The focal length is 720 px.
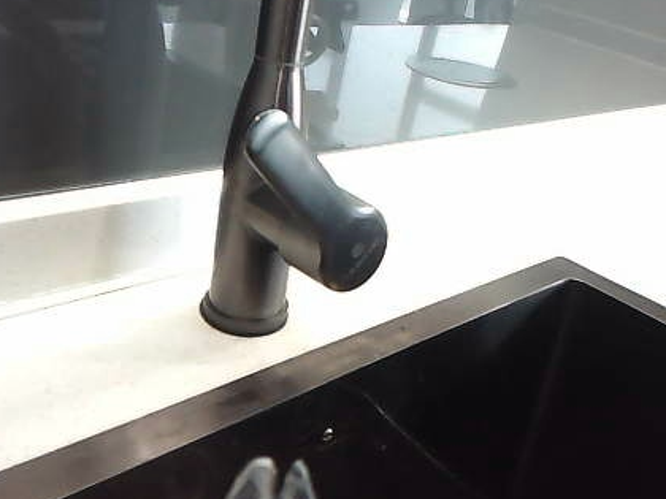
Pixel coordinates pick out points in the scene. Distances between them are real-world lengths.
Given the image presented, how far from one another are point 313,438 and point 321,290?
0.349ft

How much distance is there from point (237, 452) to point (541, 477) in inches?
11.79

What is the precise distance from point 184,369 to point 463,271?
218 millimetres

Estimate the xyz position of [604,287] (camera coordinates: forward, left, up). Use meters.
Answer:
(0.486, -0.184, -0.026)

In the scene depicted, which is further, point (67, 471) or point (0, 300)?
point (0, 300)

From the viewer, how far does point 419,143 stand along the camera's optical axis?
559mm

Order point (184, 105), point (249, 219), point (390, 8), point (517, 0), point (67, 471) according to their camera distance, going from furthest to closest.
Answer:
1. point (517, 0)
2. point (390, 8)
3. point (184, 105)
4. point (249, 219)
5. point (67, 471)

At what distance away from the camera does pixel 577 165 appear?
72.7 centimetres

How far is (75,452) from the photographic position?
28.6 cm

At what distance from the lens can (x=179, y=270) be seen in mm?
426

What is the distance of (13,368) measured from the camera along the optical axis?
33.1 cm

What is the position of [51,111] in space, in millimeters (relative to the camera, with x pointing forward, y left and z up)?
(367, 143, 70)

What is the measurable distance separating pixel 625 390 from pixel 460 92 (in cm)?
25.9

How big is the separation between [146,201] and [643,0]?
22.32 inches

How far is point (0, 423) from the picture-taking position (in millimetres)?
299

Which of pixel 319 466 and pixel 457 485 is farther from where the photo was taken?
pixel 457 485

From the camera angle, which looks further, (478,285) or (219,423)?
(478,285)

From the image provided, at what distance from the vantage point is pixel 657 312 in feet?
1.52

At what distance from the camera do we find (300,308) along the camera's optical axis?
416 millimetres

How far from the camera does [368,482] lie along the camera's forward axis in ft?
1.34

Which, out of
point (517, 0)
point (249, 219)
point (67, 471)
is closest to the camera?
point (67, 471)

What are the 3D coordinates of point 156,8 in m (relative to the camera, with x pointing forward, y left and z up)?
(0.377, 0.094, 0.128)

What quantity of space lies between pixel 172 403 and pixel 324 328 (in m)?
0.10
